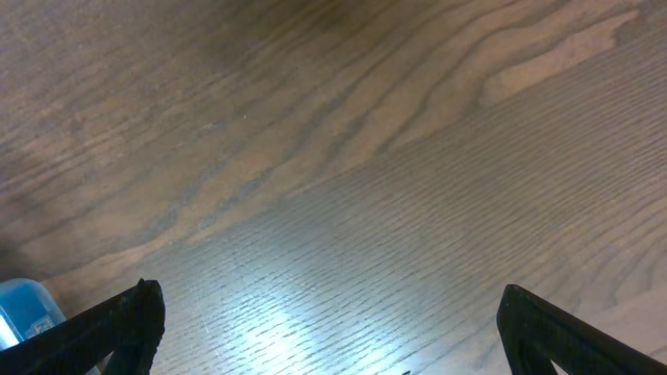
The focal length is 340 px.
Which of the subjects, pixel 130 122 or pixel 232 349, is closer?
pixel 130 122

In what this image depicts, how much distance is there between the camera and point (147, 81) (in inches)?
8.53

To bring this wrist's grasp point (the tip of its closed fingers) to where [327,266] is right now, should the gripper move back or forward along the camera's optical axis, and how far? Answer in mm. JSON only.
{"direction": "forward", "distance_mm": 143}

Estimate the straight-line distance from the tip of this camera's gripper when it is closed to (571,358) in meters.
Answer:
0.056

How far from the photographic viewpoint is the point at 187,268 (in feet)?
0.761

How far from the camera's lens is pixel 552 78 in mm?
231

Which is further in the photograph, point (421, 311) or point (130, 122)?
point (421, 311)

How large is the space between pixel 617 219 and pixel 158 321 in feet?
0.988

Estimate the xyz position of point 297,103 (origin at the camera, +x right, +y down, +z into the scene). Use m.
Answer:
(-0.022, -0.054, 0.224)

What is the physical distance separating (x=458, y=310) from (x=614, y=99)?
186mm

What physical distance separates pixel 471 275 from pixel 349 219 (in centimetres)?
9.9

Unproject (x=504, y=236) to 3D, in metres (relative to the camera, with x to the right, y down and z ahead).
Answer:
(0.126, 0.037, 0.243)

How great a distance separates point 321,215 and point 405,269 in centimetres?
7.2

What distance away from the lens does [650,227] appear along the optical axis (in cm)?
24.9

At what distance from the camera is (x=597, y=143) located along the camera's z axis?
0.239m

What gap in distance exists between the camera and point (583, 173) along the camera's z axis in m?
0.241

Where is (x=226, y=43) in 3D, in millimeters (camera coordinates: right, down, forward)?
(-67, -92, 217)

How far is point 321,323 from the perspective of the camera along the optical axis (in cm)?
24.2

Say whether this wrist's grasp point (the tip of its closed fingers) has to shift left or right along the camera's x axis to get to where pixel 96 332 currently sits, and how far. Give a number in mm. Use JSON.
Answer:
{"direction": "left", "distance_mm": 48}

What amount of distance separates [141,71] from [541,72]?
0.267 metres

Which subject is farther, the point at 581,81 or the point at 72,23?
the point at 581,81

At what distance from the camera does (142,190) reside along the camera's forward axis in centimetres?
22.4

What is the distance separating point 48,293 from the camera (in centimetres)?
21.7

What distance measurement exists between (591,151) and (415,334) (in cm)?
18.3

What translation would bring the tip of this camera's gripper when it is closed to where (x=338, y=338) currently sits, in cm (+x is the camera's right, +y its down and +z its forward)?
(0.6, 7.5, 15.0)
